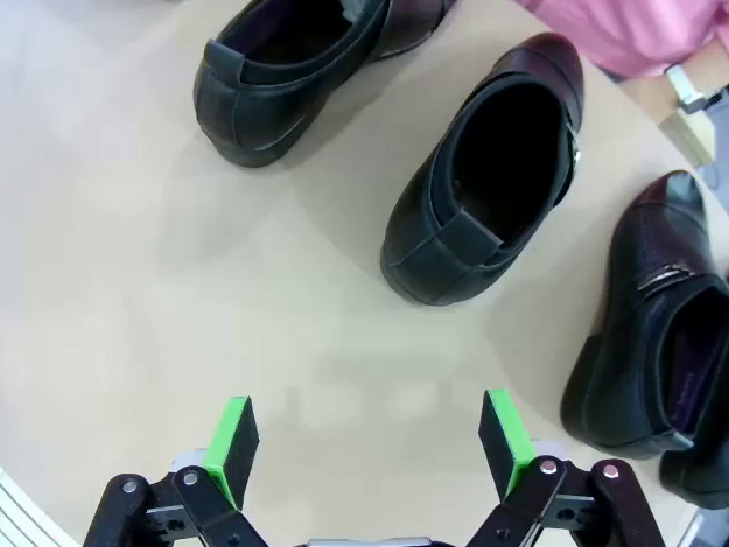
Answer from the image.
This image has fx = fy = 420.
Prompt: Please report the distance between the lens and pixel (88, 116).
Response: ~26.4cm.

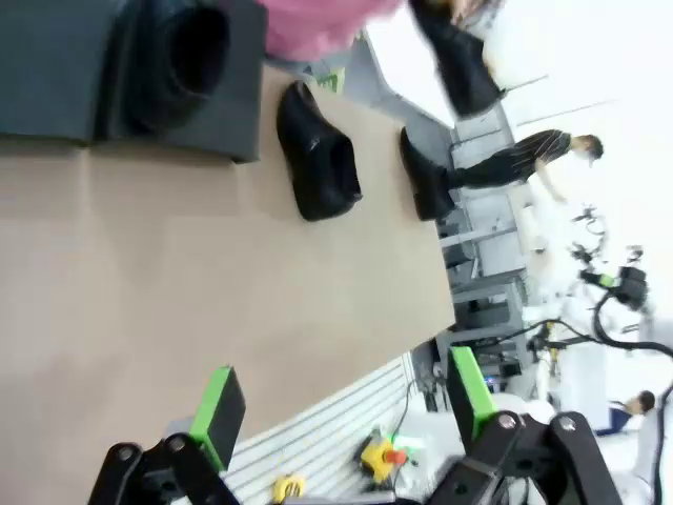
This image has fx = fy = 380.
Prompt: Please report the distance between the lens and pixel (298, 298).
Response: ~58.8cm.

